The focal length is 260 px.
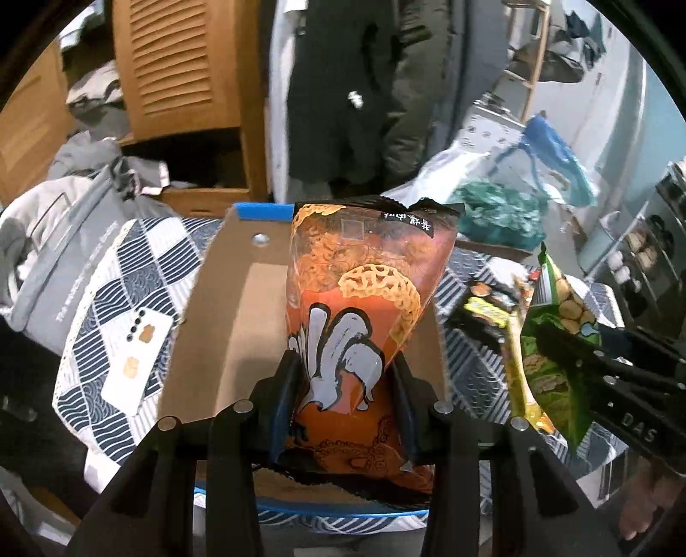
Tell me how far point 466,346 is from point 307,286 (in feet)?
0.967

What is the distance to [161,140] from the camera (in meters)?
0.651

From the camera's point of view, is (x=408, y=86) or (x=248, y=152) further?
(x=248, y=152)

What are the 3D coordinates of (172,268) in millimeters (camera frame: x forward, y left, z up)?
(365, 276, 34)

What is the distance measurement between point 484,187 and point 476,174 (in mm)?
144

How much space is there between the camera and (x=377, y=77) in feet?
1.301

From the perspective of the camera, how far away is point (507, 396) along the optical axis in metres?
0.293

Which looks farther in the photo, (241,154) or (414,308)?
(241,154)

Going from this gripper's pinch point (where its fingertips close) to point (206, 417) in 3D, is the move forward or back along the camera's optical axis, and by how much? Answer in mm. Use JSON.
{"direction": "forward", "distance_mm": 101}

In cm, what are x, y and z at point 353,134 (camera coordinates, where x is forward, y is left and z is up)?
(49.4, -2.6, 33.1)

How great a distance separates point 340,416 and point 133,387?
13.06 inches

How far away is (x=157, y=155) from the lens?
0.664m

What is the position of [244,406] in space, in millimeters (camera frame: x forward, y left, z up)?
(73, 30, -37)

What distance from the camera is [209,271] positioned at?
0.251 meters

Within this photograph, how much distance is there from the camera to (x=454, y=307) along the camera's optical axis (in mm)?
349

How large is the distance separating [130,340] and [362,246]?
0.373 metres

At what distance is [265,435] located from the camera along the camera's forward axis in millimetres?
65

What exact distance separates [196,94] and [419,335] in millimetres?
705

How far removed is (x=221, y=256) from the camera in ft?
0.900

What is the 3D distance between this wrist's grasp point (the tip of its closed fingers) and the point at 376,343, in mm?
42

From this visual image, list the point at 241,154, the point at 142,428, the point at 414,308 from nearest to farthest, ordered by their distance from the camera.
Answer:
the point at 414,308, the point at 142,428, the point at 241,154

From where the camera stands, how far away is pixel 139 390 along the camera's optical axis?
25.2cm

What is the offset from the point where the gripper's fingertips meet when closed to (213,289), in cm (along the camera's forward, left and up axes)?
(12.9, 13.8, 3.4)

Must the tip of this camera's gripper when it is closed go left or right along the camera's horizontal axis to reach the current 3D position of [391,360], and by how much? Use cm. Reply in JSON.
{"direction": "right", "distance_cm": 1.9}

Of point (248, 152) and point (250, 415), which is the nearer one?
point (250, 415)

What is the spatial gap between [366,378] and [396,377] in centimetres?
1.1

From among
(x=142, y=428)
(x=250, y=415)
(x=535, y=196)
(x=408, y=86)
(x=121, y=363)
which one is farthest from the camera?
(x=535, y=196)
